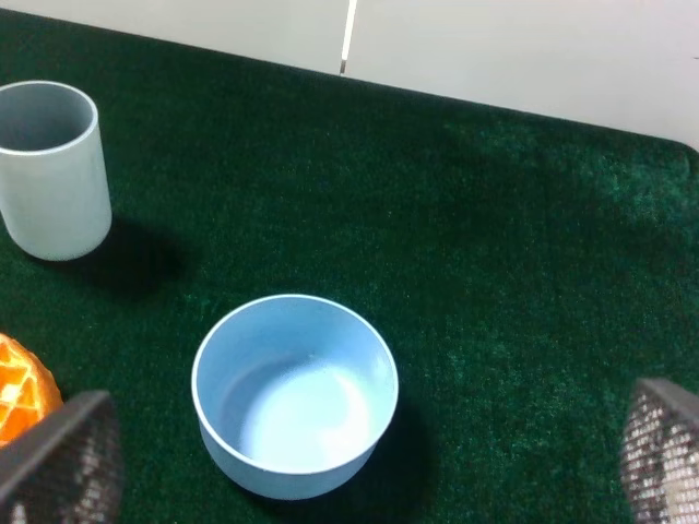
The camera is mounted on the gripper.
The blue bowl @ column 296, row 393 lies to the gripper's left.
